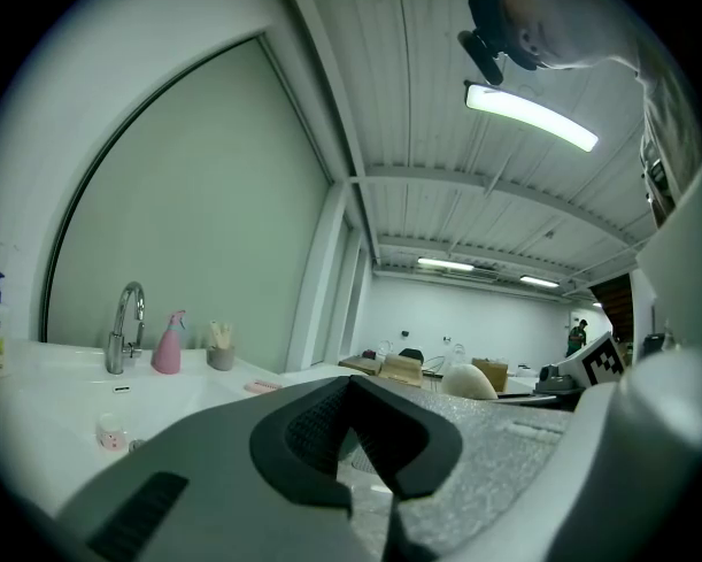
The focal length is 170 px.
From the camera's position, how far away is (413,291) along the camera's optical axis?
448.1 centimetres

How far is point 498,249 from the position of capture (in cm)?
321.6

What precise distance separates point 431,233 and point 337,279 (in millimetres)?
2229

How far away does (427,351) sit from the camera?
399.4 centimetres

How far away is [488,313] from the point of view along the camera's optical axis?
4.011 m

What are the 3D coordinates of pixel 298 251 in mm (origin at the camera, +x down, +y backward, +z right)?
(-273, -1530, -480)

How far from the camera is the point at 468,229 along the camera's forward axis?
2900mm

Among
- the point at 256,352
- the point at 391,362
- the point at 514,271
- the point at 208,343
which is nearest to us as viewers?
the point at 208,343

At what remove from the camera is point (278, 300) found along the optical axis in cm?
130.8

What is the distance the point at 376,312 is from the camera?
14.509 ft

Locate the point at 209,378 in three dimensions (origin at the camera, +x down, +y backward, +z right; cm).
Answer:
(34.8, -46.9, -50.9)

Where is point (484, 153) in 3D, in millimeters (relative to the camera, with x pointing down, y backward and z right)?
(-1537, -1489, 1579)

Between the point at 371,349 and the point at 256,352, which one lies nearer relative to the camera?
the point at 256,352

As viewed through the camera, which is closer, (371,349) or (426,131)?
(426,131)

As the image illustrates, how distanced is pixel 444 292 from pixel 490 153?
11.646 feet

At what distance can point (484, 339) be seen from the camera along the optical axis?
3.831m

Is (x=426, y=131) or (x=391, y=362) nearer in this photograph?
(x=426, y=131)

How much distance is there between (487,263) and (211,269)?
204.01 inches

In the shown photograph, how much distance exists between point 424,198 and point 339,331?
8.026ft

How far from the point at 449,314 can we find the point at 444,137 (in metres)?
3.989

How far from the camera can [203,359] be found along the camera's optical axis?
0.576 metres

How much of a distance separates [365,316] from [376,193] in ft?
9.692

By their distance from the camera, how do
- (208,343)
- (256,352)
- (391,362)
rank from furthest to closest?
1. (391,362)
2. (256,352)
3. (208,343)
